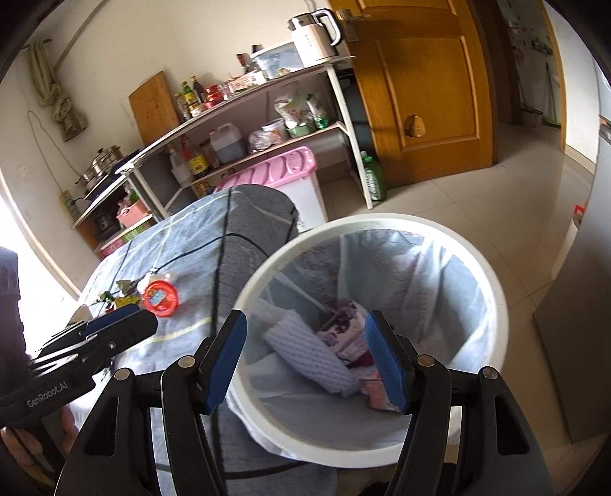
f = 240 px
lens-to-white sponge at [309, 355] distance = 23.0 cm
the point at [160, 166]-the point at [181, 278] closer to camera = The point at [181, 278]
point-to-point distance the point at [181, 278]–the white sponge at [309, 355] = 20.5 cm
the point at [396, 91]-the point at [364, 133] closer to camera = The point at [396, 91]
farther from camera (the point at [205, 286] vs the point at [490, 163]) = The point at [490, 163]
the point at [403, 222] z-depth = 23.4 cm
